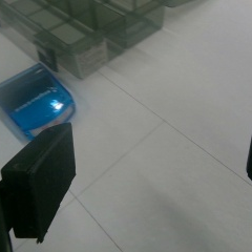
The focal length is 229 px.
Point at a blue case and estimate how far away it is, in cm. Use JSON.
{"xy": [35, 103], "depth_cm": 18.2}
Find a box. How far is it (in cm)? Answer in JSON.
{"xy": [75, 32], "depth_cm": 26.8}
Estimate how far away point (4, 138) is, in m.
0.19
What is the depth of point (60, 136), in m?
0.08
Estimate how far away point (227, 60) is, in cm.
24.2
